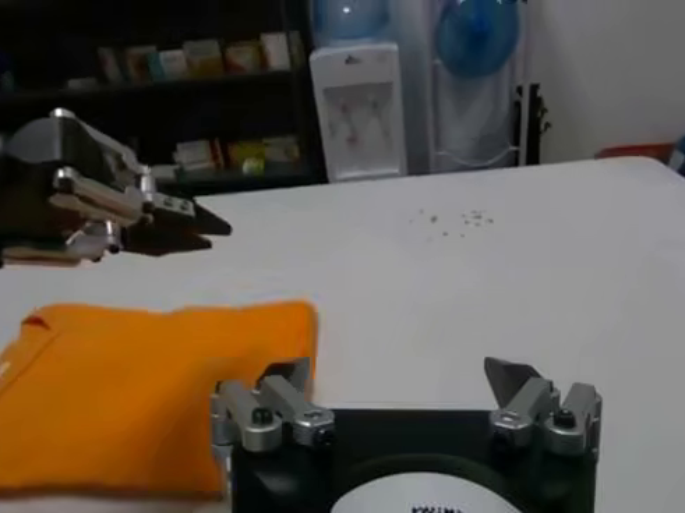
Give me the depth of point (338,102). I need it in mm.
around 1598 millimetres

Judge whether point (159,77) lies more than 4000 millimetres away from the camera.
no

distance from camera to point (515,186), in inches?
around 24.5 inches

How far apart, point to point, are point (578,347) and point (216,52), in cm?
around 183.7 centimetres

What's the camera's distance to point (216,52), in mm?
around 1818 millimetres

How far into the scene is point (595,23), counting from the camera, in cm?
around 170.2 centimetres

